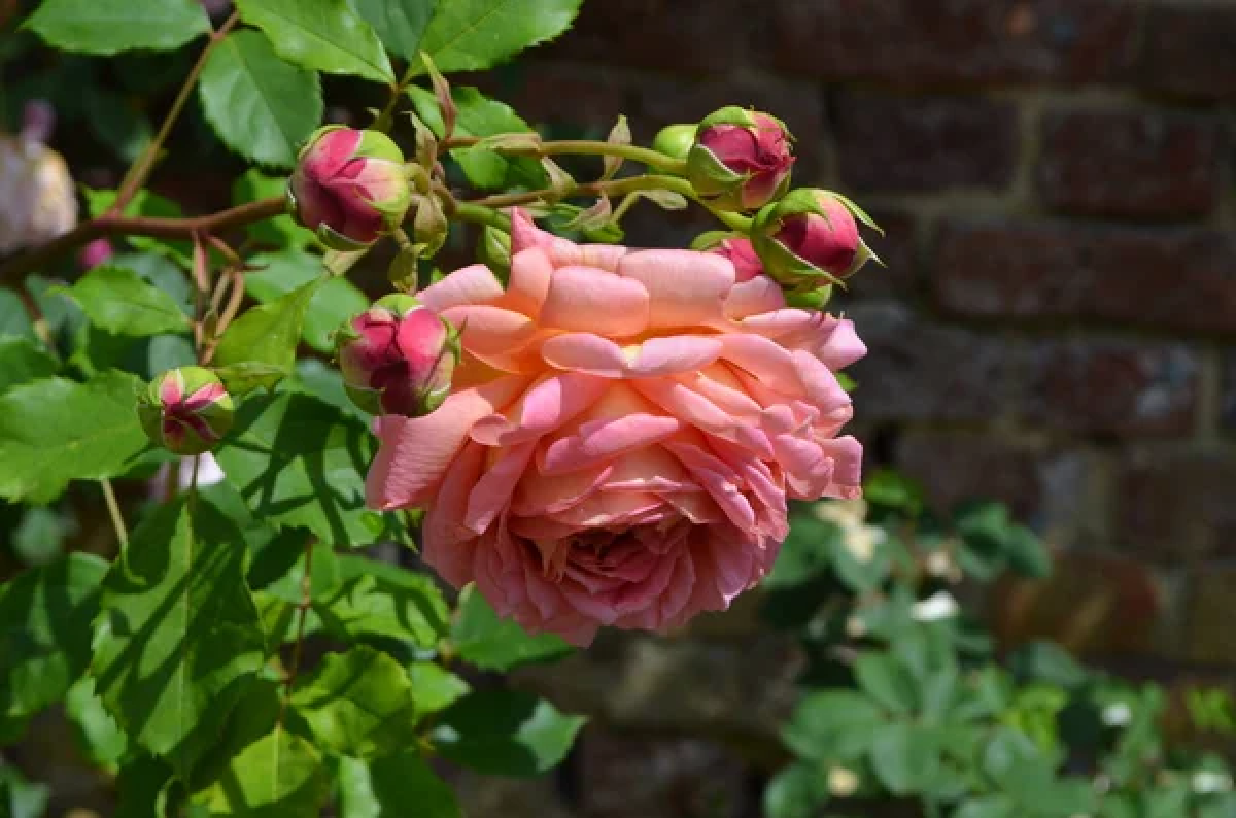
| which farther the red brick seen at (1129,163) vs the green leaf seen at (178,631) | The red brick |
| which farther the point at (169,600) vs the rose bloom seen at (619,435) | The point at (169,600) |
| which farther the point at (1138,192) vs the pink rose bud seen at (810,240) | The point at (1138,192) |
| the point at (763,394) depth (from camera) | 51 centimetres |
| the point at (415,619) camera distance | 62 centimetres |
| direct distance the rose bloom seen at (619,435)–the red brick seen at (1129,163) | 78 centimetres |
